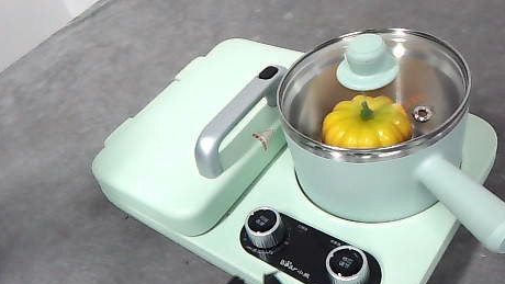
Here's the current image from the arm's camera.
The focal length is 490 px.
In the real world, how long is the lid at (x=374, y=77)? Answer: 15.4 centimeters
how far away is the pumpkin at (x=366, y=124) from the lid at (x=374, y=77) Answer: 5.6 centimeters
